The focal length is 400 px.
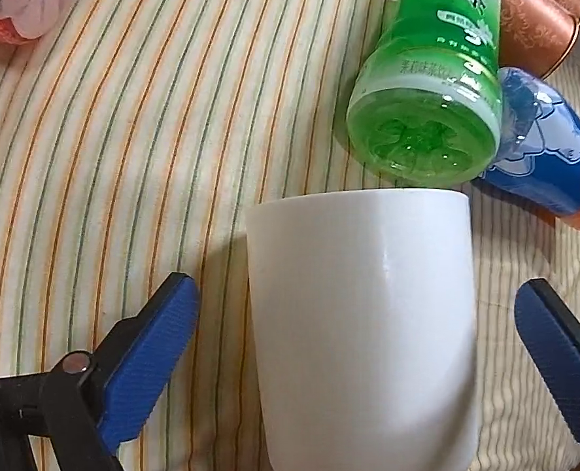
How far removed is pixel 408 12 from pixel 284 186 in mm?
96

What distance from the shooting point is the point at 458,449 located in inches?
3.84

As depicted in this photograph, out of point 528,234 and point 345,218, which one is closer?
point 345,218

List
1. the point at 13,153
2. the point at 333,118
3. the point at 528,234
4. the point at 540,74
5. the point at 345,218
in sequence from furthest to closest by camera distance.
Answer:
1. the point at 528,234
2. the point at 540,74
3. the point at 333,118
4. the point at 13,153
5. the point at 345,218

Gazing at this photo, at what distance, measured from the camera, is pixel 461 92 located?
12.8 cm

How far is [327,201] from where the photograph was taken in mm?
95

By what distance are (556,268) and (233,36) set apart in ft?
0.859

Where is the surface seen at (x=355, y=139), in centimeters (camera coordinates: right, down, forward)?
(2.7, -4.1, 16.5)

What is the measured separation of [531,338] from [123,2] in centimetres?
19.5

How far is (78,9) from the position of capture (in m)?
0.133

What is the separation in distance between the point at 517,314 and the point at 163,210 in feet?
0.408

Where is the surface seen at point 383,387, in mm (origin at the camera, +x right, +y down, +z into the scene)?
(21, 38, 92)

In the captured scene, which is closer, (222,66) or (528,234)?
(222,66)

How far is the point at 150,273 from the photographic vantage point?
0.139 m

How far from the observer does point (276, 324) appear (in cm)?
10.7

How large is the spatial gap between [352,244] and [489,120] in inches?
3.27

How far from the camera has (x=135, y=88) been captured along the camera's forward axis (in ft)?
0.467

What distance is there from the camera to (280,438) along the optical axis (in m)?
0.109

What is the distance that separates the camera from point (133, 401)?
0.082m

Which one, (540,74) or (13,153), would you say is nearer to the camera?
(13,153)

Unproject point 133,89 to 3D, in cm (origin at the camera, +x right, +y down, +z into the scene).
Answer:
(-6.3, -5.4, 14.2)

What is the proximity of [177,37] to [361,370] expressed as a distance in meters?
0.144

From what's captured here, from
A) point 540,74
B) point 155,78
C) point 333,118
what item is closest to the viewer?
point 155,78
